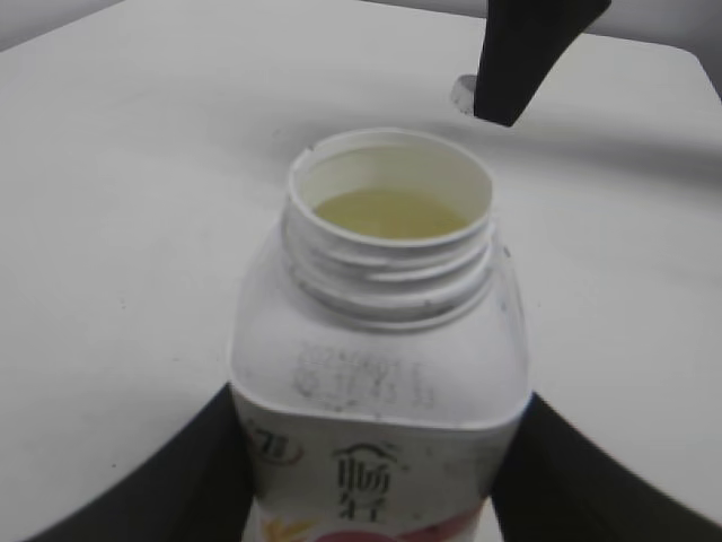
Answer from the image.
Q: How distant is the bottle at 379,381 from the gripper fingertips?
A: It measures 3.7 centimeters.
